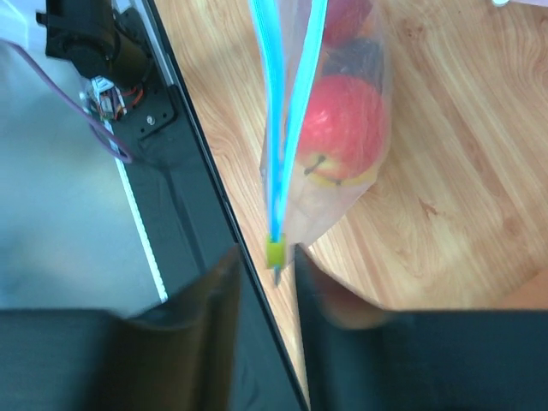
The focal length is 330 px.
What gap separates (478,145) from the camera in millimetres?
326

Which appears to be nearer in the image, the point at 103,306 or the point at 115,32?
the point at 115,32

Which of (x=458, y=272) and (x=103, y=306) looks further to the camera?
(x=103, y=306)

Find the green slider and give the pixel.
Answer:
(274, 252)

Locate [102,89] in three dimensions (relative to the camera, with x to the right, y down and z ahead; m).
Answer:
(-0.252, -0.172, 0.493)

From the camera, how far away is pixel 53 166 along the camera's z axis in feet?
1.72

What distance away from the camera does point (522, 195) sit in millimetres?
310

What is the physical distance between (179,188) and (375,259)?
0.26 m

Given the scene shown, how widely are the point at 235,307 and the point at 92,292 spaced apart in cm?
46.7

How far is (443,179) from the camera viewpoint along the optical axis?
0.33 meters

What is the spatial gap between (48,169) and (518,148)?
632mm

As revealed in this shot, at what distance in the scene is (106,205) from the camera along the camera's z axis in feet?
1.57

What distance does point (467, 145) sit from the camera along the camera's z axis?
330mm

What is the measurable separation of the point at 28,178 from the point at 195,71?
34.2cm

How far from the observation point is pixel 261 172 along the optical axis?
1.336 ft

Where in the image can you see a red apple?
(342, 128)

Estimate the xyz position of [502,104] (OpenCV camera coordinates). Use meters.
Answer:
(0.228, -0.097, 0.322)

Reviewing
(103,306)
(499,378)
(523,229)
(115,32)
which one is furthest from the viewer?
(103,306)

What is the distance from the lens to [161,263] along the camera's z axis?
43.7cm
